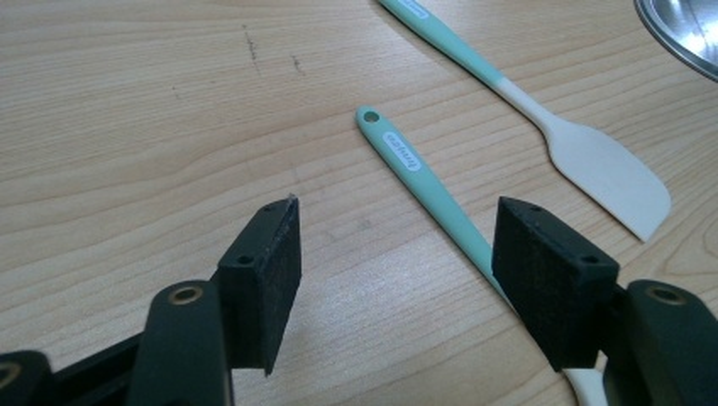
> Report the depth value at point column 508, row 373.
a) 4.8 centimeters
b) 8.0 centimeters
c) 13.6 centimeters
c) 13.6 centimeters
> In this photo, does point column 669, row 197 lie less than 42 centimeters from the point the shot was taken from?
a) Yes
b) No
a) Yes
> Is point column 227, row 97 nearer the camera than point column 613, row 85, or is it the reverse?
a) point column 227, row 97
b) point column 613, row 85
a) point column 227, row 97
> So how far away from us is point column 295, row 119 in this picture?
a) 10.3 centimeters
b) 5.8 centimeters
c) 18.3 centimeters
c) 18.3 centimeters
